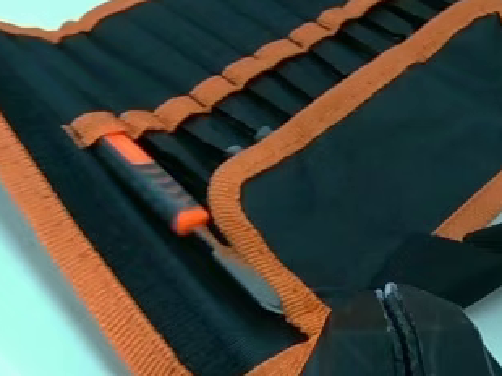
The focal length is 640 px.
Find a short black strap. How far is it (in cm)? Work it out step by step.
Location: (467, 269)
Edges: (462, 240), (473, 302)
Span in the image = sqrt((473 - 462)**2 + (302 - 240)**2) = 63 px
Physical span ~ 1.6 cm
Distance from the camera = focal length * physical span / span in the image = 640 * 1.6 / 63 = 16.3 cm
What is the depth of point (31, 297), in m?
0.160
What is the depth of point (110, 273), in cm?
15.9
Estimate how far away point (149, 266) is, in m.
0.162
